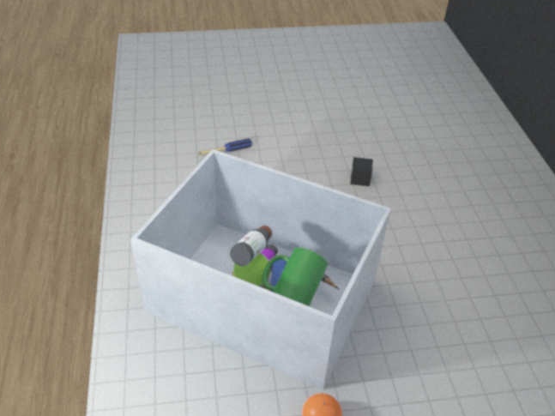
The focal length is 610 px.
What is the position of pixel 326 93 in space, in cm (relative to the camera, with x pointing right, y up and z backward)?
(15.0, 35.1, -187.1)

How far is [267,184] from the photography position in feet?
4.211

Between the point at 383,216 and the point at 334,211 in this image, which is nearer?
the point at 383,216

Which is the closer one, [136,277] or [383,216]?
[383,216]

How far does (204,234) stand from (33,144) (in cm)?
167.7

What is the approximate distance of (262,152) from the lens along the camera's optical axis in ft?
5.419

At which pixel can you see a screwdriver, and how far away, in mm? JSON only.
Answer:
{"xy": [232, 146], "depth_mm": 1631}

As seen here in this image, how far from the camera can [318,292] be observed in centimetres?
130.2

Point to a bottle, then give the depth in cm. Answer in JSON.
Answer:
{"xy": [250, 245], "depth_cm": 111.5}

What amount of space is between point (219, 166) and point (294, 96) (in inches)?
24.49

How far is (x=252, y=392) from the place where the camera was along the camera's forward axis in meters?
1.127

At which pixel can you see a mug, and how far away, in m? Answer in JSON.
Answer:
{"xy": [298, 275], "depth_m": 1.105}

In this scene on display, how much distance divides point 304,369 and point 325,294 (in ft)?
0.720

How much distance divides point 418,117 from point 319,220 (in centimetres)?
67.8

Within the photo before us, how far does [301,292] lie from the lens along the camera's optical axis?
3.590 ft

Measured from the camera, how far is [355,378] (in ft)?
3.790

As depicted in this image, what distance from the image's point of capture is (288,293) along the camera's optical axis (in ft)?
3.576

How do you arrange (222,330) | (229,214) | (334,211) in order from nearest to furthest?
1. (222,330)
2. (334,211)
3. (229,214)

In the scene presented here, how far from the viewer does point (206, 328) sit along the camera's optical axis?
118.1cm

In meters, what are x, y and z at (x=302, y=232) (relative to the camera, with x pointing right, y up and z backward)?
(0.055, -0.055, -1.330)
